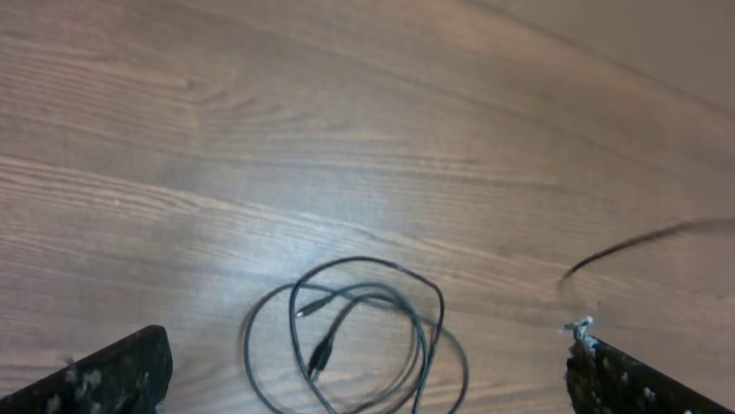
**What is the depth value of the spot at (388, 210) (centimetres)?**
50.1 cm.

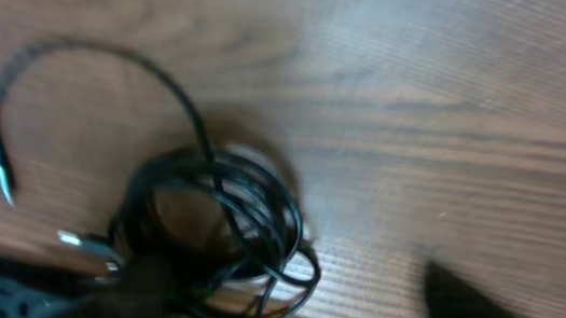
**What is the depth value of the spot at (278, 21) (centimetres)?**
22.7 cm.

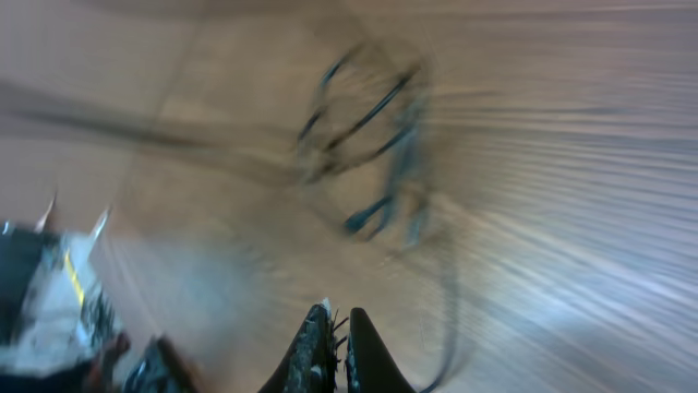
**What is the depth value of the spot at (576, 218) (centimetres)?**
29.1 cm.

